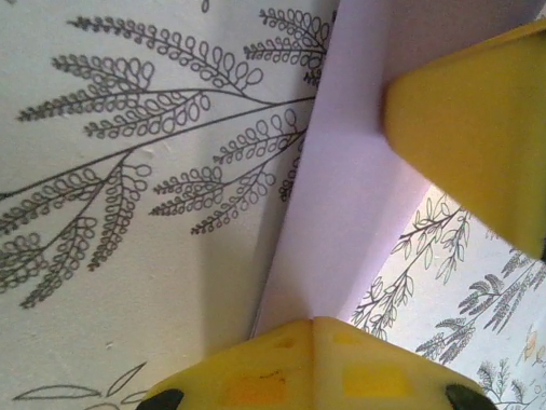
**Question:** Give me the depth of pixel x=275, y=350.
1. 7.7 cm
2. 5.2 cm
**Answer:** 1

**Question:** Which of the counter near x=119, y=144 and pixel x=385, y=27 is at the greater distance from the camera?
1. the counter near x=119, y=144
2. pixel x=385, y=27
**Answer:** 2

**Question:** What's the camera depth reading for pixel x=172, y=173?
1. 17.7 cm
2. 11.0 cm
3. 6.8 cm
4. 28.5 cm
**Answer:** 3

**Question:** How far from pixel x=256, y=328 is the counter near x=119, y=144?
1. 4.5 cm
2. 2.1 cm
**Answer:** 1

